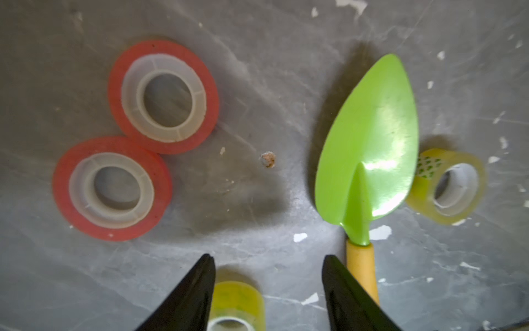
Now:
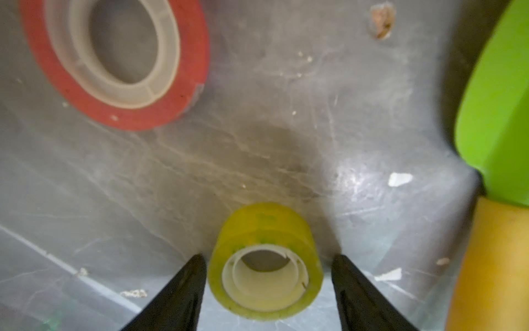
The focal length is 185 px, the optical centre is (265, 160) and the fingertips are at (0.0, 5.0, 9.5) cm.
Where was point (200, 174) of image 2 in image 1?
[169, 255]
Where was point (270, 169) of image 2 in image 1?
[217, 244]
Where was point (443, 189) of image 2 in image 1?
[326, 238]
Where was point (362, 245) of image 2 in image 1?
[288, 282]
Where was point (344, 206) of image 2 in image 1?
[270, 259]
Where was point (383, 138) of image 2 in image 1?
[283, 216]
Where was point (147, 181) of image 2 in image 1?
[131, 267]
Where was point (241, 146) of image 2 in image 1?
[196, 234]
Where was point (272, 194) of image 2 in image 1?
[221, 259]
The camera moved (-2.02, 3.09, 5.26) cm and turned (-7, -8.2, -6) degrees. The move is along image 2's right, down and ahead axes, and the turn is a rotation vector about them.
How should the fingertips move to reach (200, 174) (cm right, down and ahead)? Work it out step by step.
Same point in image 1: (169, 255)
Lens distortion: small, but non-square pixels can throw off triangulation
Depth by eye ≈ 8.1 cm
Right of the camera = (x - centre x) × depth / focal length = (200 - 265) × 8.1 / 185 = -2.8 cm
Down from the camera = (y - centre y) × depth / focal length = (174 - 160) × 8.1 / 185 = 0.6 cm
Offset = (right, down, depth) - fingertips = (-2.8, 0.6, 8.1) - (0.0, 5.0, 9.5) = (-2.8, -4.4, -1.4) cm
Is that point where the fingertips would close? no
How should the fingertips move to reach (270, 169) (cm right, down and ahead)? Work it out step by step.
Same point in image 1: (217, 244)
Lens distortion: small, but non-square pixels can throw off triangulation
Depth by eye ≈ 8.0 cm
Right of the camera = (x - centre x) × depth / focal length = (270 - 265) × 8.0 / 185 = 0.2 cm
Down from the camera = (y - centre y) × depth / focal length = (169 - 160) × 8.0 / 185 = 0.4 cm
Offset = (right, down, depth) - fingertips = (0.2, 0.4, 8.0) - (0.0, 5.0, 9.5) = (0.2, -4.6, -1.5) cm
Is that point where the fingertips would close? no
